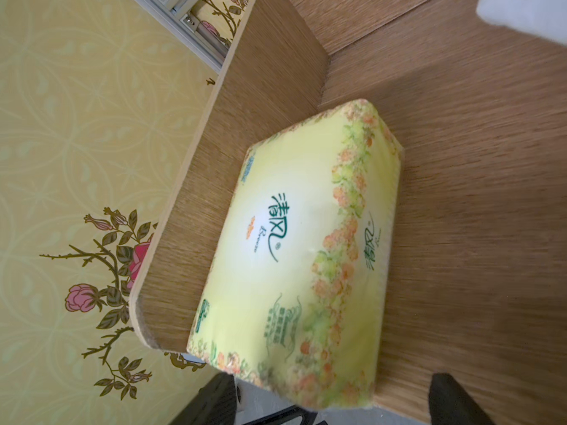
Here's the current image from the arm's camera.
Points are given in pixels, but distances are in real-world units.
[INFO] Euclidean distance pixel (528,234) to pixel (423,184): 0.05 metres
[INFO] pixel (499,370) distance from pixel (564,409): 0.02 metres
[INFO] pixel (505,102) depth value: 0.13 metres
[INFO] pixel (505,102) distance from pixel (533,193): 0.05 metres
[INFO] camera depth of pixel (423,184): 0.15 metres
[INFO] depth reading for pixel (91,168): 0.57 metres
